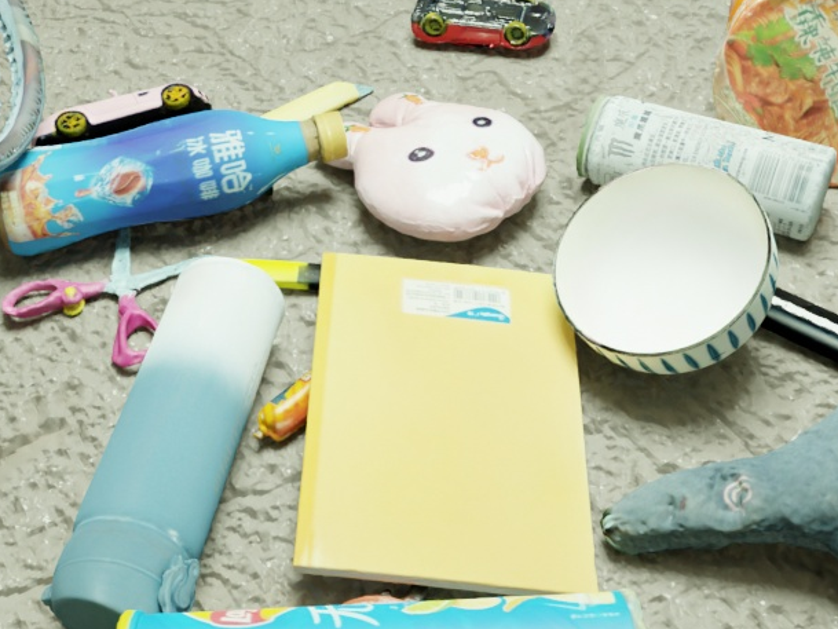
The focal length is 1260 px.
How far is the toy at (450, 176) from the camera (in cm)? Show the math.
Edges: (346, 142), (544, 180)
True span across the view ≈ 12.9 cm
Span in pixels = √((544 - 346)² + (180 - 142)²) = 202 px
Distance = focal length × true span / span in pixels = 1260 × 12.9 / 202 = 80.5 cm
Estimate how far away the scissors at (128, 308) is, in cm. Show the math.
Edges: (5, 296), (141, 362)
True span across the view ≈ 9.1 cm
Span in pixels = √((141 - 5)² + (362 - 296)²) = 151 px
Distance = focal length × true span / span in pixels = 1260 × 9.1 / 151 = 75.9 cm
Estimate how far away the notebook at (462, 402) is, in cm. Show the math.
Edges: (445, 263), (445, 589)
True span across the view ≈ 17.0 cm
Span in pixels = 589 - 263 = 326 px
Distance = focal length × true span / span in pixels = 1260 × 17.0 / 326 = 65.7 cm
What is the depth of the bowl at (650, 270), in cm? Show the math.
Edges: (554, 265), (777, 265)
True span across the view ≈ 12.1 cm
Span in pixels = 777 - 554 = 223 px
Distance = focal length × true span / span in pixels = 1260 × 12.1 / 223 = 68.4 cm
